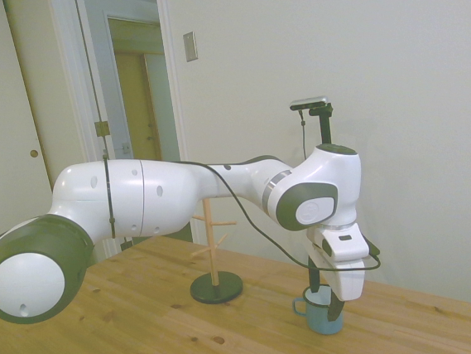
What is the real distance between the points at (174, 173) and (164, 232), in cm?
8.1
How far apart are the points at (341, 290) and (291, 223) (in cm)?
15.4
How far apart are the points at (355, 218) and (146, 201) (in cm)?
37.4
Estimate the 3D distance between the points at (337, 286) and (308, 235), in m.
0.102
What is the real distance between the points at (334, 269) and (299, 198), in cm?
17.6
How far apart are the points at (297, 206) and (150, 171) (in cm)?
23.2
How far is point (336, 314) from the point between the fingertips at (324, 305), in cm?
5.6
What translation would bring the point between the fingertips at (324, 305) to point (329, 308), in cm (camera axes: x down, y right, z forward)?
-1.2, -0.9, -5.7
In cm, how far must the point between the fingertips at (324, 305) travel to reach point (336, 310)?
6.4
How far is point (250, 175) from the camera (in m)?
0.597
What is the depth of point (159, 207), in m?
0.417
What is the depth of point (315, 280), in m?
0.718
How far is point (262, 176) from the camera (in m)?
0.572
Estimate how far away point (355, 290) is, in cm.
55.5
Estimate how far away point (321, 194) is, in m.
0.506
